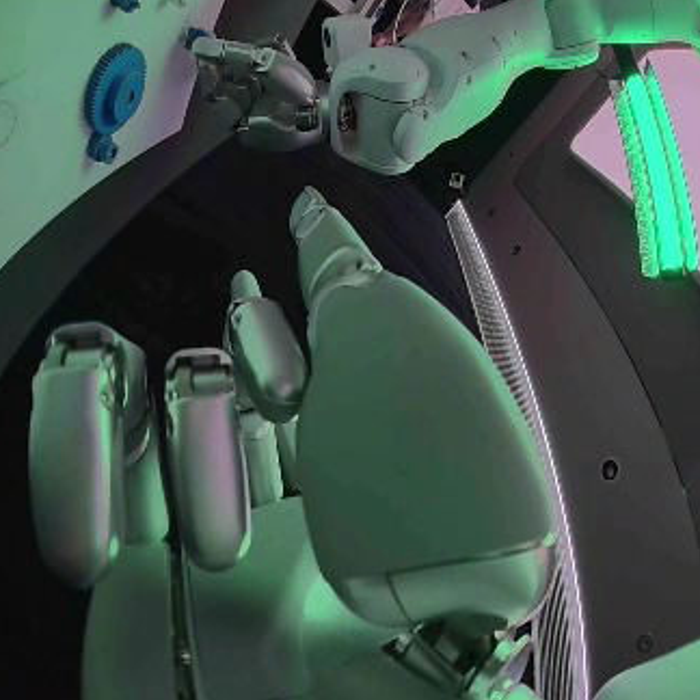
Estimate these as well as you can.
Operator: Give me the range from the camera to the point at (573, 158).
Robot: The depth is 1.63 meters.
Operator: I'm trying to figure out if the point at (571, 359) or the point at (152, 171) is closer to the camera. Which?
Robot: The point at (152, 171) is in front.
Operator: Using depth, how far is the point at (567, 482) from the point at (152, 171)?
Robot: ~1.67 meters
Operator: Camera distance of the point at (580, 344)?
Robot: Somewhere near 1.29 meters.
Operator: distance camera the point at (173, 93)
Robot: Approximately 0.23 meters.
